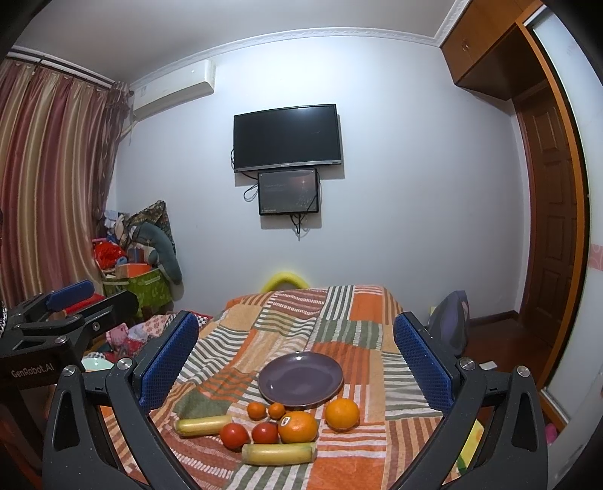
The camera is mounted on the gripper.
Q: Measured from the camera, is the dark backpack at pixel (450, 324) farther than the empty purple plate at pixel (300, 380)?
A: yep
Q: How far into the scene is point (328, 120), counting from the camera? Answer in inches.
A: 53.3 in
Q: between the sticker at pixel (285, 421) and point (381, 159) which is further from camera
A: point (381, 159)
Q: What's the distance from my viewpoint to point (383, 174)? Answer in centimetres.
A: 142.8 cm
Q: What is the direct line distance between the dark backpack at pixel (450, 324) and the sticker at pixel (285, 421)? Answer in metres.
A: 1.404 m
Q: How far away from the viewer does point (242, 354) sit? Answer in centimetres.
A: 59.9 cm
